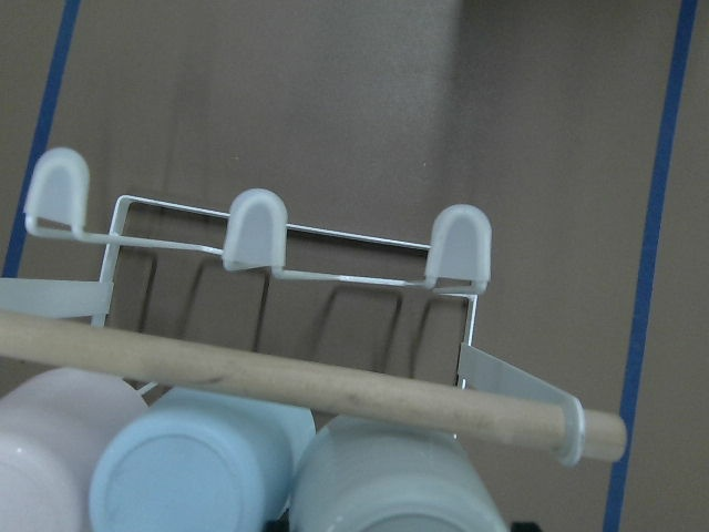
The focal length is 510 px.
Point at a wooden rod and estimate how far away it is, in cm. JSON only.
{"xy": [277, 382], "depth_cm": 14.8}
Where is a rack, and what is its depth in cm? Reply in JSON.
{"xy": [254, 228], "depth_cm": 16.8}
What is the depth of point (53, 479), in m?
0.16
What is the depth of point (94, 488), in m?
0.16
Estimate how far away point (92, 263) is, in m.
0.33
